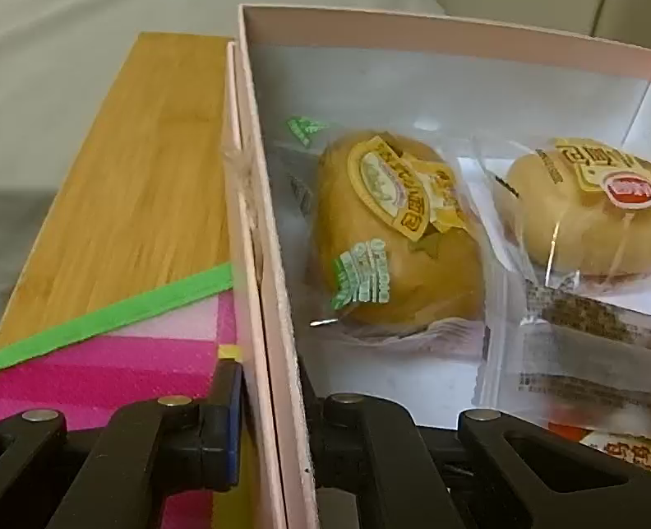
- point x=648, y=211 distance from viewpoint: 7.9 in
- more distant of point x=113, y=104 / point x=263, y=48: Point x=113, y=104
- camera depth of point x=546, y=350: 6.4 in
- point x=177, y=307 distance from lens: 7.5 in
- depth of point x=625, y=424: 5.9 in
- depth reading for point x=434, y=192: 7.4 in
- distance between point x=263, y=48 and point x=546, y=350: 5.3 in
